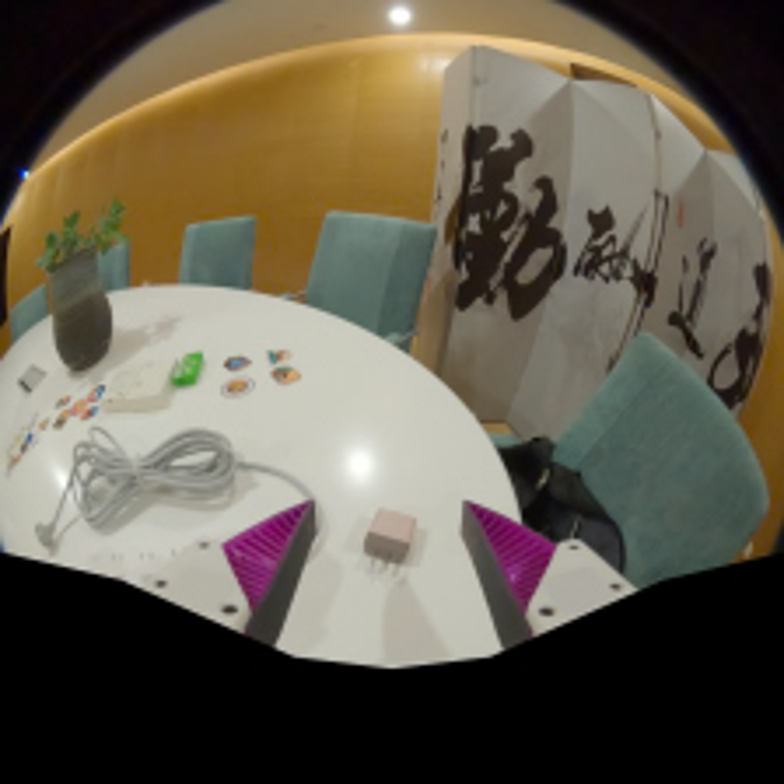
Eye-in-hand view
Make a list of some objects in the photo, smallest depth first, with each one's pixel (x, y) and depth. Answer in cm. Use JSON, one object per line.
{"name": "beige power adapter", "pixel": [390, 537], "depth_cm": 25.1}
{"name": "green packet", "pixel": [187, 369], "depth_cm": 44.1}
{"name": "round sticker", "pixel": [239, 386], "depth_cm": 45.5}
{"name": "black bag", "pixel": [554, 498], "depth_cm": 47.3}
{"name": "round sticker", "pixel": [285, 376], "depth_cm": 49.2}
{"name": "teal chair", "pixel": [369, 271], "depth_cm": 100.2}
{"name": "teal chair", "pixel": [215, 253], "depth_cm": 119.5}

